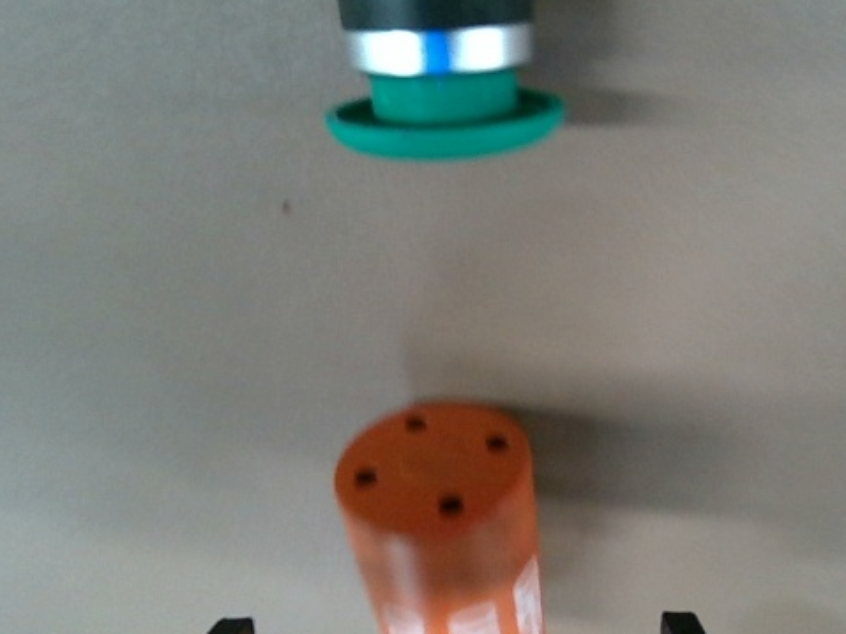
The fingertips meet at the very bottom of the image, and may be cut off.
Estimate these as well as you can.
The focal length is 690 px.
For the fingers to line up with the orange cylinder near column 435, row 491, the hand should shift 0.005 m left.
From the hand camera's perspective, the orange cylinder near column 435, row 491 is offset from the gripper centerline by 0.036 m up.
